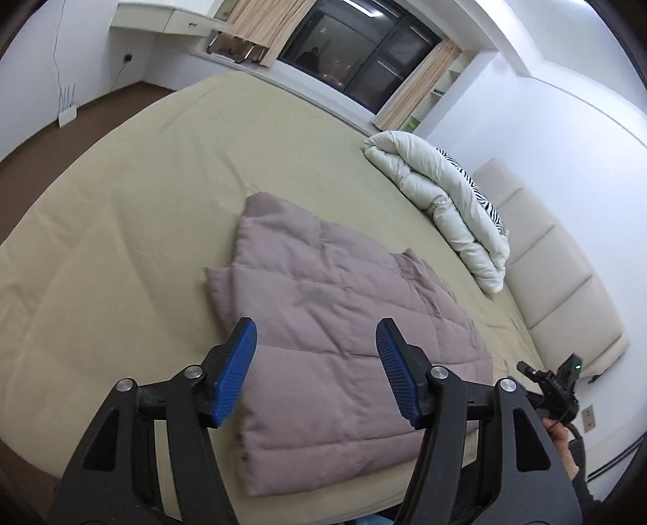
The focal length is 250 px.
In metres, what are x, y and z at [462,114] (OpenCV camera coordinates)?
(1.571, -1.623, 2.040)

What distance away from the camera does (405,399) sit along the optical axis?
0.071m

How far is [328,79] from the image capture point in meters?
2.489

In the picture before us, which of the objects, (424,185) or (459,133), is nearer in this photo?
(424,185)

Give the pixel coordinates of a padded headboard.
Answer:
[553,263]

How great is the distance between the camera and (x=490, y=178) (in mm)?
1888

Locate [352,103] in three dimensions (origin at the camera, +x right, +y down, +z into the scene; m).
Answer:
(0.425, -1.971, 2.632)

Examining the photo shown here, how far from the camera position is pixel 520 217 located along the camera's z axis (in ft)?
4.879

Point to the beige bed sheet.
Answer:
[120, 226]

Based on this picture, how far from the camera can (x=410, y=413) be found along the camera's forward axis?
0.210 ft

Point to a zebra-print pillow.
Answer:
[484,199]

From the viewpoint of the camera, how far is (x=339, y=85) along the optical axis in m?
2.564

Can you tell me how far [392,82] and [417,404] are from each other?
3622 mm

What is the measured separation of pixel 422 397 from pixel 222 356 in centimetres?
6.9

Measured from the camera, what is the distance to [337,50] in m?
2.215

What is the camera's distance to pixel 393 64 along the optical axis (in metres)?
2.374

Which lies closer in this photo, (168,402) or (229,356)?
(168,402)

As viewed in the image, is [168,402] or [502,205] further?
[502,205]

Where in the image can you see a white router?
(68, 108)

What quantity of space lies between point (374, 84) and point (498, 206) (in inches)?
86.13

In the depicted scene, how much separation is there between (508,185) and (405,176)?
5.271 feet
